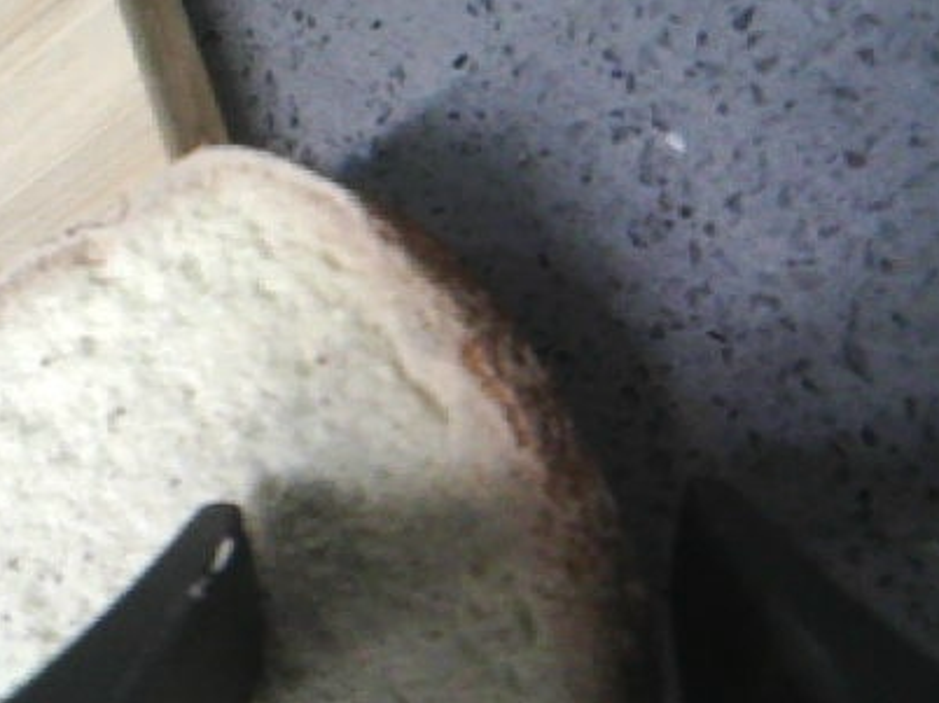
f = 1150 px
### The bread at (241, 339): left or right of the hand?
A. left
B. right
A

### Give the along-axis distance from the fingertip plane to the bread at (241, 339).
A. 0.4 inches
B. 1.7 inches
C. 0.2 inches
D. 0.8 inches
D

